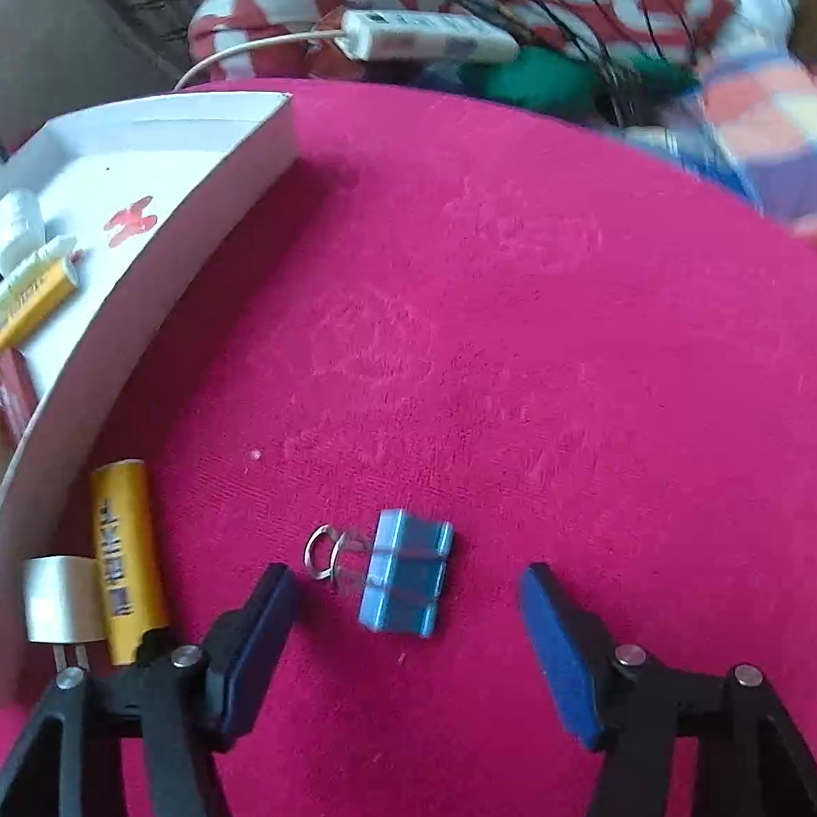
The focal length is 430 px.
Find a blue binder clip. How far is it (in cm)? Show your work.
Pixel: (406, 581)
Endpoints: (362, 624), (386, 509)
Apparent span = sqrt((386 - 362)**2 + (624 - 509)**2) = 117 px
Real span ~ 3.1 cm
Distance from the camera = focal length * real span / apparent span = 430 * 3.1 / 117 = 11.4 cm
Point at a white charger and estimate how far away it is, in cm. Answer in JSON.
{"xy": [62, 599], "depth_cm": 9.2}
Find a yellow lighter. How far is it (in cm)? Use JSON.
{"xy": [127, 560], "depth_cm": 10.5}
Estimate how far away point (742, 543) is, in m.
0.116
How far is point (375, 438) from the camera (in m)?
0.128
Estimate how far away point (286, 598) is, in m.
0.103
